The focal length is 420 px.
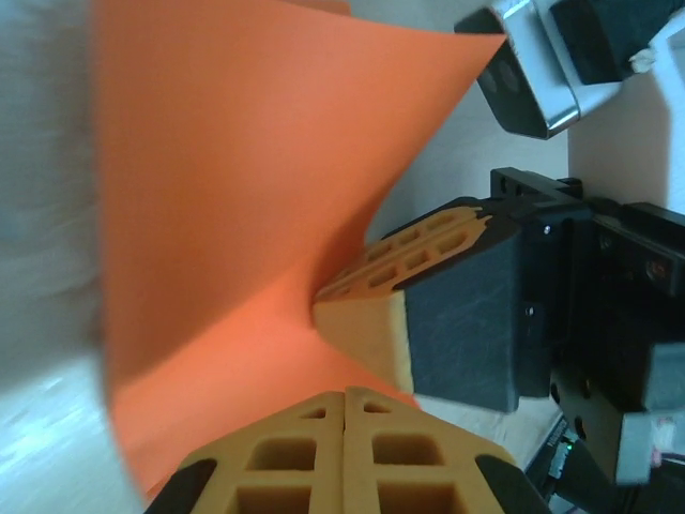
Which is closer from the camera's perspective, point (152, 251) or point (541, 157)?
point (152, 251)

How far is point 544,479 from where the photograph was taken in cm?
42.3

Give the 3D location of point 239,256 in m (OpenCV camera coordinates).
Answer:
(-0.028, 0.001, 0.120)

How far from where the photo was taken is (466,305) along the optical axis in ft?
0.39

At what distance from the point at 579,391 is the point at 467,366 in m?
0.03

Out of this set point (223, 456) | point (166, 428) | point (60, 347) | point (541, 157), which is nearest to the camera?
point (223, 456)

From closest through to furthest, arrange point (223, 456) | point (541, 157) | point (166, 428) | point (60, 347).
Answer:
point (223, 456) < point (60, 347) < point (166, 428) < point (541, 157)

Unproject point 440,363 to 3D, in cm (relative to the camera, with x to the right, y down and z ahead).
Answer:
(3.0, 3.2, 12.3)

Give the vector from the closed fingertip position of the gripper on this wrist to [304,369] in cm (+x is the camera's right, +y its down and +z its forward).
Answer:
(-1.3, 0.8, 5.8)

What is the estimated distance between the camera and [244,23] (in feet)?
0.33

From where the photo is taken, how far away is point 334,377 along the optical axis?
0.17m

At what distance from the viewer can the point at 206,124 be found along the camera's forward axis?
103 millimetres

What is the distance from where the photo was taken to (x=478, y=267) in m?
0.11

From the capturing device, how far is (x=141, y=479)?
0.374 ft

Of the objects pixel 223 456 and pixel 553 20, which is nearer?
pixel 223 456

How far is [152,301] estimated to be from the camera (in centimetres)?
10.6

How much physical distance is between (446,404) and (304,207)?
0.567 feet

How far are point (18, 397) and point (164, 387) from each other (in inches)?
1.29

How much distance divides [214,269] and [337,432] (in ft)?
0.20

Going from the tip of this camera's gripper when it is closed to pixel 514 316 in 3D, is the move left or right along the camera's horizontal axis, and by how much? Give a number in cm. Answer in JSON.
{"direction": "right", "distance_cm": 5.0}

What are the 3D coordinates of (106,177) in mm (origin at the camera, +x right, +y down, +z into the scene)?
(-52, -17, 92)

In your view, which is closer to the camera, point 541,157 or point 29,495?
point 29,495

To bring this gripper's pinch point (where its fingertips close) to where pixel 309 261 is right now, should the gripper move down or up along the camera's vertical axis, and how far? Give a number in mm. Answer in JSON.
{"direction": "up", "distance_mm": 32}

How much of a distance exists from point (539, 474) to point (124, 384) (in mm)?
449

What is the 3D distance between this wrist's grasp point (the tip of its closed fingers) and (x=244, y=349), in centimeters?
4.8

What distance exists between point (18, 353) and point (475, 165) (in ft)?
0.64

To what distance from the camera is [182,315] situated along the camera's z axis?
0.368 feet
